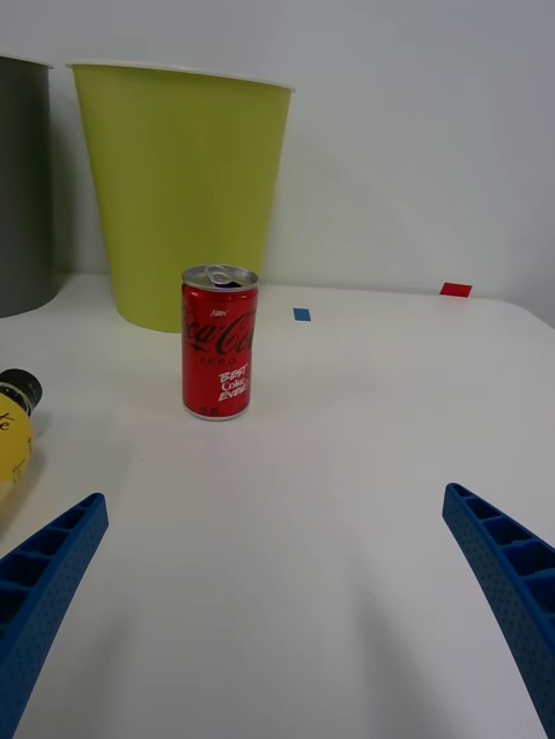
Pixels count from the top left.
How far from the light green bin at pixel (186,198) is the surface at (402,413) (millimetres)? I'd say 262 millimetres.
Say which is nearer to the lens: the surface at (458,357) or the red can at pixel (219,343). That would be the red can at pixel (219,343).
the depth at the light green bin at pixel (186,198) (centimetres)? The depth is 39.4 centimetres.
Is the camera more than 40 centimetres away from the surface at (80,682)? Nope
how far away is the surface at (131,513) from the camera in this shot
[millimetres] Somewhere near 256 millimetres.
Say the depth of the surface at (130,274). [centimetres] It's about 44.4 centimetres away.
